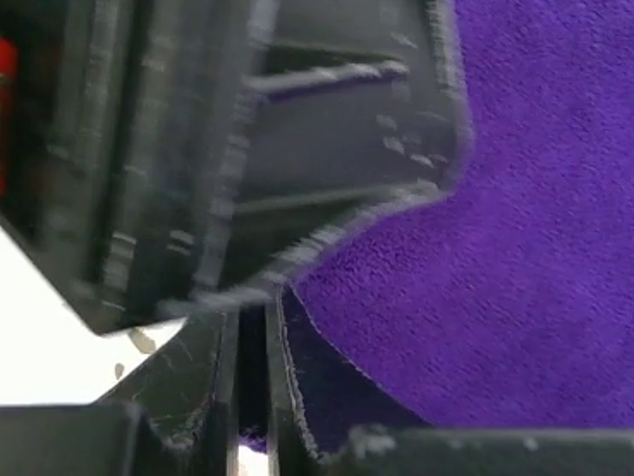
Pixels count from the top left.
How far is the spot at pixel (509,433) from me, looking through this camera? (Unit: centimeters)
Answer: 3.5 centimetres
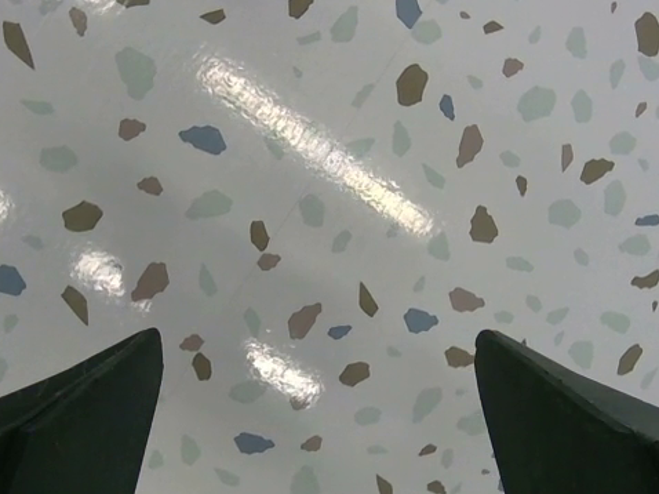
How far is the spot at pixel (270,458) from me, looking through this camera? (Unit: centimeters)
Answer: 26.5 centimetres
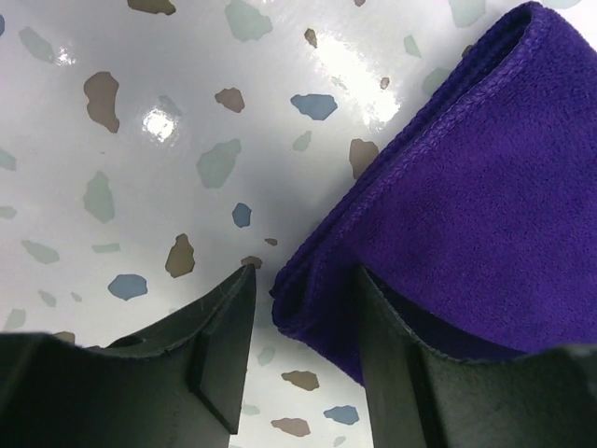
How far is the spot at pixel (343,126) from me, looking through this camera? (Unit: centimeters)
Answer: 13.3 centimetres
